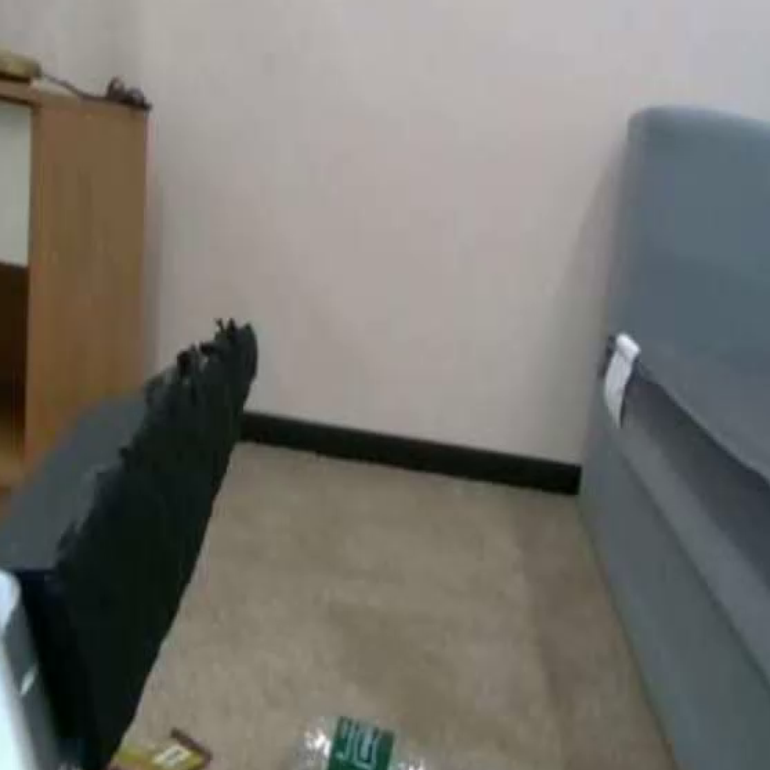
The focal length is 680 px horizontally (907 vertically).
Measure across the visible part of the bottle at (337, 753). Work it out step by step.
Actual size ≈ 12.4 cm
Opposite edges: (295, 753), (415, 753)
Apparent size = 415 - 295 = 120 px
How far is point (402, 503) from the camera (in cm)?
119.5
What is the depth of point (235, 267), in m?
1.239
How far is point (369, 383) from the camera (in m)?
1.292
